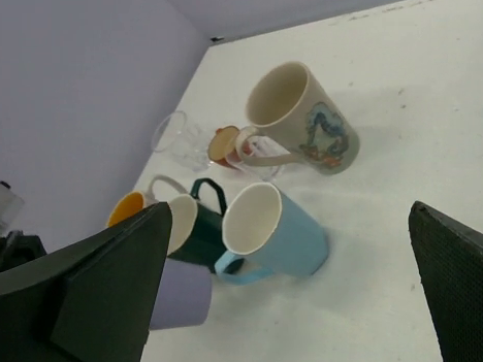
[request] Distance from the jaw tips to the light blue cup along the approach axis?
[1] 257 mm
[2] 121 mm
[reply] 2
[request] Say whether the arm needs to shift left or right to align with the beige mug at x=311, y=129.
[1] left
[2] right
[reply] 2
[request] How far should I advance the hand so its fingertips are level with the beige mug at x=311, y=129?
[1] 235 mm
[2] 162 mm
[3] 341 mm
[reply] 1
[request] My fingers vs the light blue cup: how far apart, left to right?
[reply] 6 mm left.
